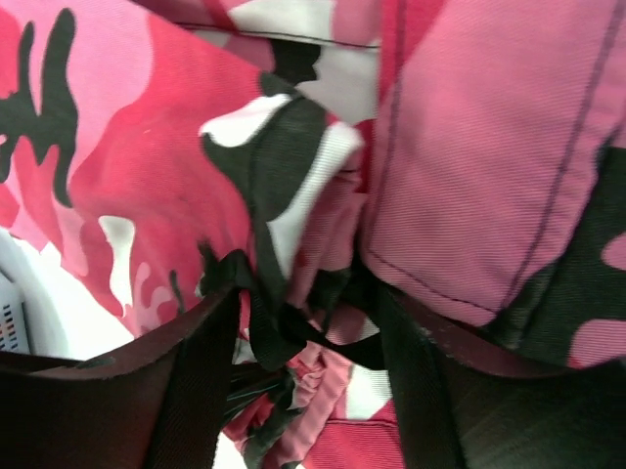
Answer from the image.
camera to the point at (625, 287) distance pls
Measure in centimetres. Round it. I'd say 9 centimetres.
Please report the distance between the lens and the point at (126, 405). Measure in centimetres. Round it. Approximately 6 centimetres.
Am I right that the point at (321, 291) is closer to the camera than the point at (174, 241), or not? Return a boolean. True
